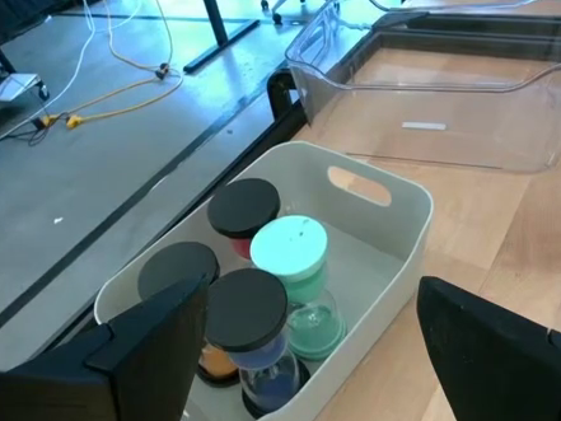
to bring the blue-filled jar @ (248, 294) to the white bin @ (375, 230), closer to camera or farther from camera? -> farther
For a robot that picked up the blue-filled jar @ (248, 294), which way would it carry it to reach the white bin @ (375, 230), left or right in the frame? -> right
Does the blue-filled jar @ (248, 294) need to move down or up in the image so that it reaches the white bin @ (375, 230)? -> up
